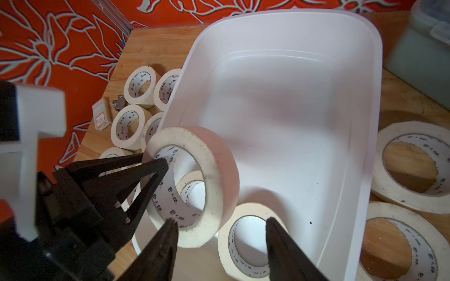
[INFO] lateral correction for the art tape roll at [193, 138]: Left
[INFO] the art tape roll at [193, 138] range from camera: 16.1 cm
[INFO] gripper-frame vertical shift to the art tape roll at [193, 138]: Up: 1.4 cm
